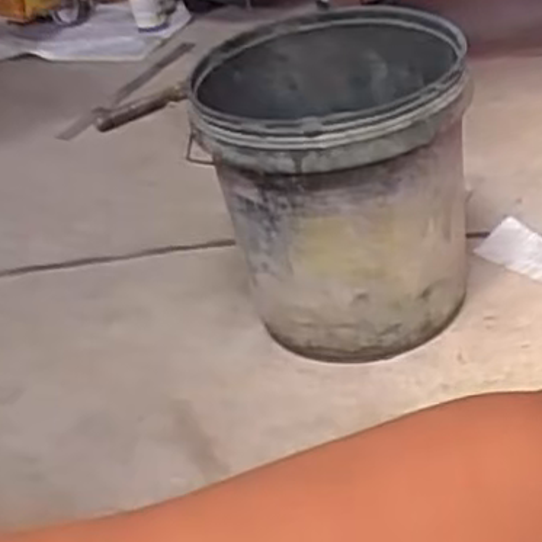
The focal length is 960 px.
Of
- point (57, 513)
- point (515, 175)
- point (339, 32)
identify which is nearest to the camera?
point (57, 513)

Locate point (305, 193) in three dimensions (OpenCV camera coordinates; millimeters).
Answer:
(36, -77, 969)

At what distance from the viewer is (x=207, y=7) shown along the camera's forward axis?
219.3cm

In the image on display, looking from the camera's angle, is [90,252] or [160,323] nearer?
[160,323]

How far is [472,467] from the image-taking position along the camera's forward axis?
21.5cm

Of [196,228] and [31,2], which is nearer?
[196,228]

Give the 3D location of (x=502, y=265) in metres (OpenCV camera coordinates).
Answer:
(0.299, -0.008, 1.225)

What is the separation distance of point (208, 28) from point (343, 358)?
126.5cm

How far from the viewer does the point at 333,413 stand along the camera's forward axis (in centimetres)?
106.9

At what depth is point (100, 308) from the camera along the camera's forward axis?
130.3cm

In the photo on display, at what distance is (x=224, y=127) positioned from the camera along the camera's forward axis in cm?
96.8

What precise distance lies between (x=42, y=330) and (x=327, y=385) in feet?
1.353

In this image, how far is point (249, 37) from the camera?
1.145 metres

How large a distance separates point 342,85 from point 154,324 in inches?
15.35

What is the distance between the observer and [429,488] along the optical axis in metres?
0.207

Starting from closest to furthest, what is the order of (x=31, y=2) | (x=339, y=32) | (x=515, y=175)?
(x=339, y=32) < (x=515, y=175) < (x=31, y=2)

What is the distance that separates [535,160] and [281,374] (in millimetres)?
579

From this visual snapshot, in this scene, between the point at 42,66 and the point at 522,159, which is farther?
the point at 42,66

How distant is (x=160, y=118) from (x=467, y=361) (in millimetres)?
885

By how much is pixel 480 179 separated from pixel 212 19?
3.295 ft

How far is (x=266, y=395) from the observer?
3.621 ft

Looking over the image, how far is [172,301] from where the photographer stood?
128.8 cm

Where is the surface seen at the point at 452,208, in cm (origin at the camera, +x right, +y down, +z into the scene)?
(20.2, -6.9, 105.7)
